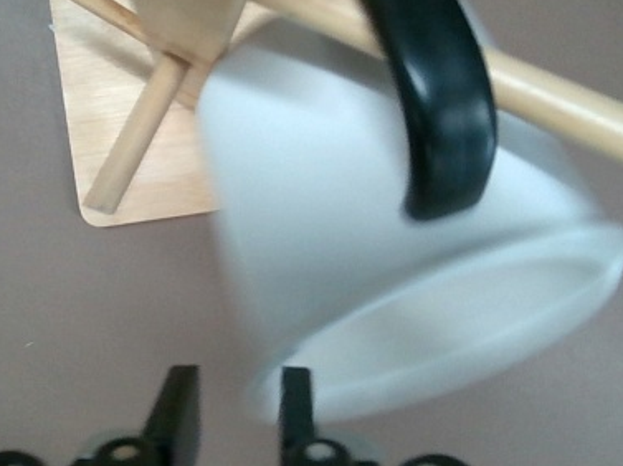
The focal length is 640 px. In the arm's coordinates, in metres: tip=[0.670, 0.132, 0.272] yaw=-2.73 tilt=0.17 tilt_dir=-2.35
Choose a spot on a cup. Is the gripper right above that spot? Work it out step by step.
Cup: at (405, 260)
Going straight down, the gripper lands at: (200, 266)
Gap right in the image ≈ 0.035 m
Gap up in the image ≈ 0.046 m
Image right, in the arm's axes = (cos(yaw), sin(yaw)) = (cos(-2.73), sin(-2.73)) = (-0.916, -0.400)
Image up, in the arm's axes = (-sin(yaw), cos(yaw)) = (0.400, -0.916)
Move = gap right * image right + gap up * image up = 0.035 * (-0.916, -0.400) + 0.046 * (0.400, -0.916) = (-0.014, -0.056) m
Goal = tip + move = (0.670, 0.132) + (-0.014, -0.056) = (0.656, 0.076) m
Length of the move = sqrt((-0.014)^2 + (-0.056)^2) = 0.058 m
Lined up (within 0.02 m)? 0.058 >= 0.02, so no
